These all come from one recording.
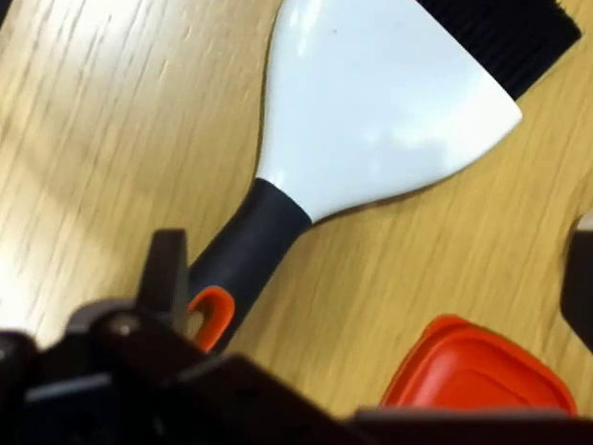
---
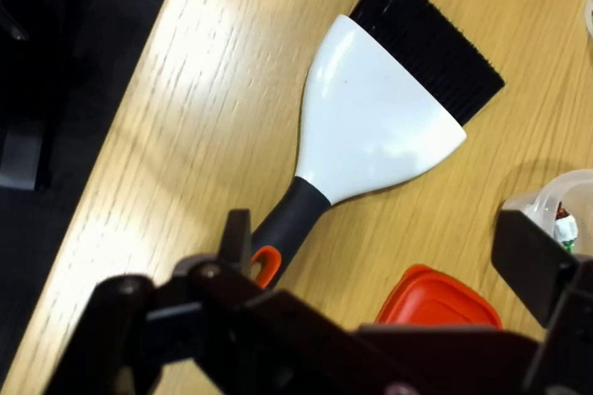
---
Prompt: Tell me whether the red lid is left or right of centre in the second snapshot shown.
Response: Right.

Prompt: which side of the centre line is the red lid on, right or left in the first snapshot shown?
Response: Right.

